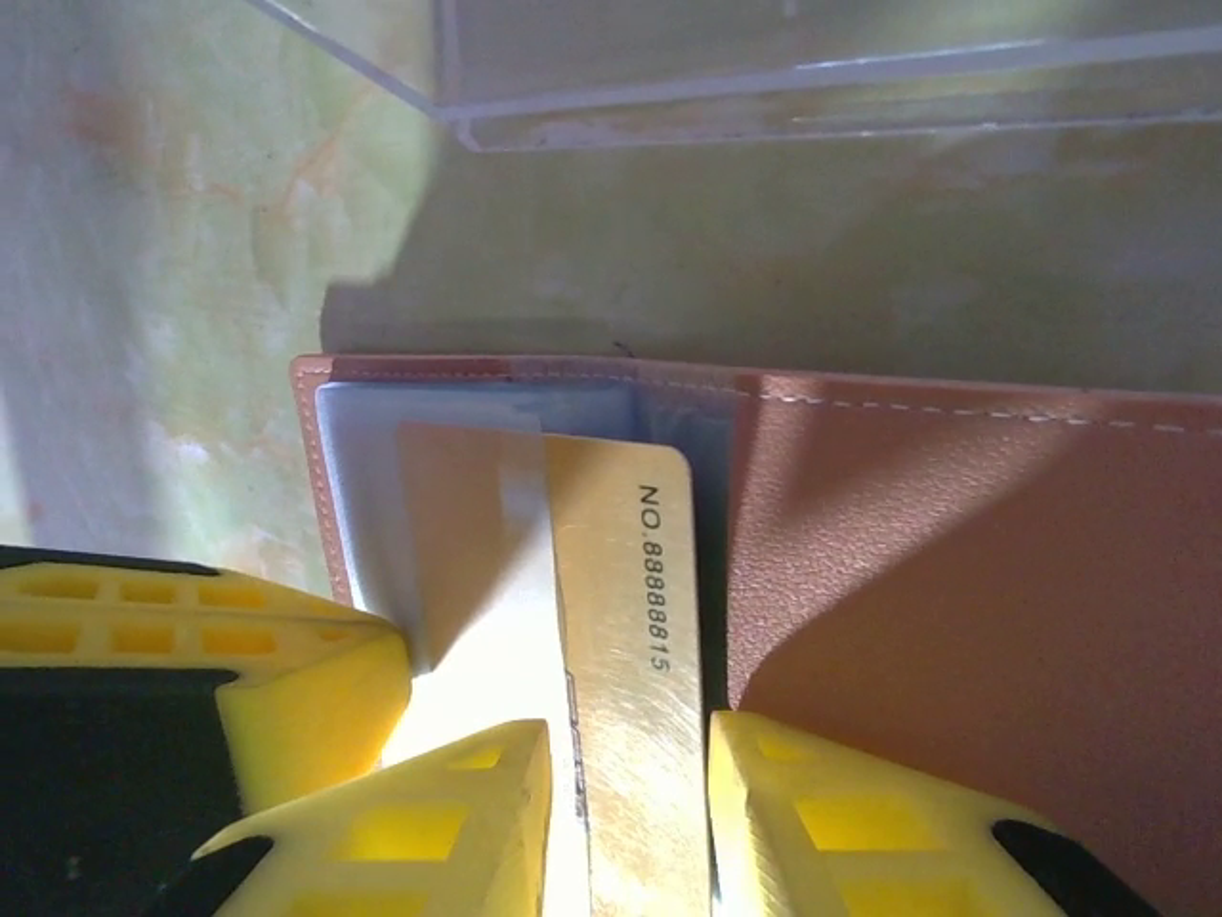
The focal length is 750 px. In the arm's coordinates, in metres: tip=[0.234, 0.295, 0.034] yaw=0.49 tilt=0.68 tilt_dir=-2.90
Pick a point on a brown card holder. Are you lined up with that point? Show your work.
Brown card holder: at (955, 574)
Going straight down, the gripper lands at: (652, 732)
Offset right in the image ≈ 0.033 m
Offset up in the image ≈ 0.028 m
Image right, in the arm's axes = (cos(yaw), sin(yaw)) = (cos(0.49), sin(0.49)) = (0.882, 0.471)
Image up, in the arm's axes = (-sin(yaw), cos(yaw)) = (-0.471, 0.882)
Move = offset right × image right + offset up × image up = 0.033 × (0.882, 0.471) + 0.028 × (-0.471, 0.882) = (0.016, 0.040) m
Goal = tip + move = (0.234, 0.295) + (0.016, 0.040) = (0.250, 0.335) m
Length of the move = √(0.016² + 0.040²) = 0.043 m
Lined up (within 0.02 m)? 0.043 ≥ 0.02, so no
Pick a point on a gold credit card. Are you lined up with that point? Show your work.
Gold credit card: at (621, 574)
Going straight down, the gripper lands at: (652, 732)
Offset right in the image ≈ -0.003 m
Offset up in the image ≈ 0.022 m
Image right, in the arm's axes = (cos(yaw), sin(yaw)) = (cos(0.49), sin(0.49)) = (0.882, 0.471)
Image up, in the arm's axes = (-sin(yaw), cos(yaw)) = (-0.471, 0.882)
Move = offset right × image right + offset up × image up = -0.003 × (0.882, 0.471) + 0.022 × (-0.471, 0.882) = (-0.013, 0.018) m
Goal = tip + move = (0.234, 0.295) + (-0.013, 0.018) = (0.221, 0.313) m
Length of the move = √((-0.013)² + 0.018²) = 0.022 m
Lined up (within 0.02 m)? 0.022 ≥ 0.02, so no
